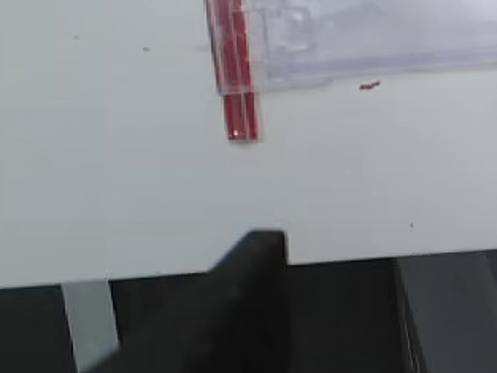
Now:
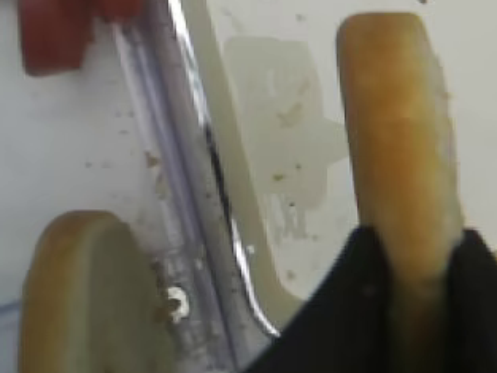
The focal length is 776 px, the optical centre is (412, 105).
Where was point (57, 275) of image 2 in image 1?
out of view
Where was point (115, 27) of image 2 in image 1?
out of view
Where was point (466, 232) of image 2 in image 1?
on the gripper
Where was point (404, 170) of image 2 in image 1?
moved
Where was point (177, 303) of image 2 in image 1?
out of view
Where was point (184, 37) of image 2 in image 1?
out of view
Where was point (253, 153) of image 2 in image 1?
out of view
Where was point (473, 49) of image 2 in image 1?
out of view
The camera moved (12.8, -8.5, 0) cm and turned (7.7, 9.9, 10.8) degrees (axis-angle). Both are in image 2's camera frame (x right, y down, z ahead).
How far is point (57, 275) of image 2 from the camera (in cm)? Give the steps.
In image 1: out of view, so can't triangulate
Depth: about 19.2 cm
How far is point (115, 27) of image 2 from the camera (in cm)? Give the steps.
In image 1: out of view, so can't triangulate
Depth: about 26.8 cm
